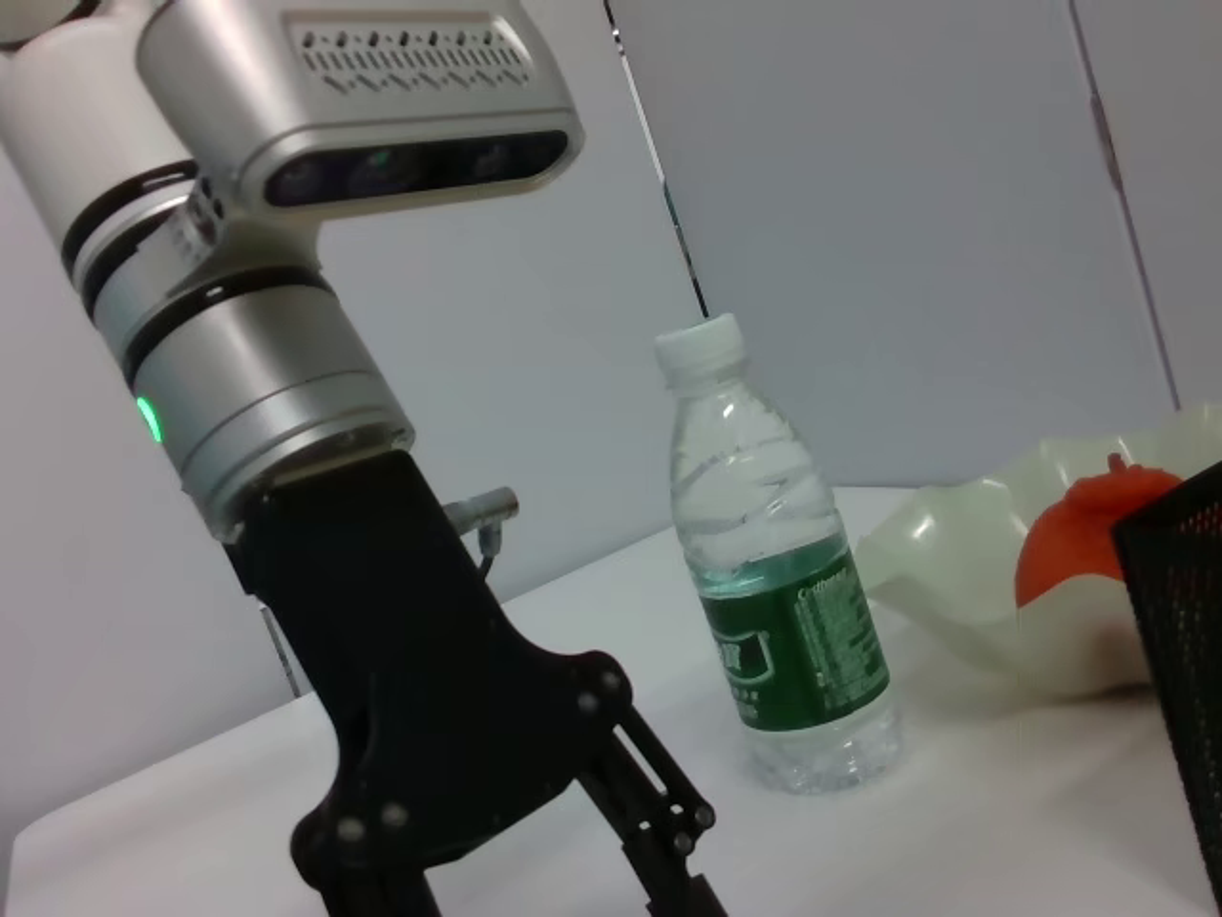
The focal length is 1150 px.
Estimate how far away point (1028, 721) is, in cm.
44.5
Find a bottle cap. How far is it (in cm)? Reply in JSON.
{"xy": [707, 348], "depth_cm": 41.5}
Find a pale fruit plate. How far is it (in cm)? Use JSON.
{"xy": [940, 562], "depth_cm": 54.3}
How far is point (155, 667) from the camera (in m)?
0.812
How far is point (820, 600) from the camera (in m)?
0.420
